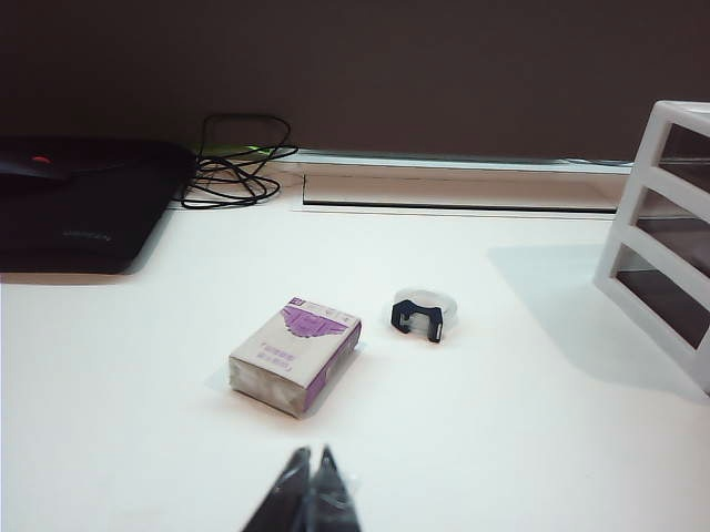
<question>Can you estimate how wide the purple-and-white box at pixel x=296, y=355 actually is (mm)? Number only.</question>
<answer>58</answer>
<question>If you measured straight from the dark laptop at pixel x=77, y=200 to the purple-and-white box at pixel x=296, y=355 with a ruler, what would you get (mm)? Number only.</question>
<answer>304</answer>
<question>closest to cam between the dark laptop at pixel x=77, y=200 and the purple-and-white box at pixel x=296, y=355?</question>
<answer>purple-and-white box</answer>
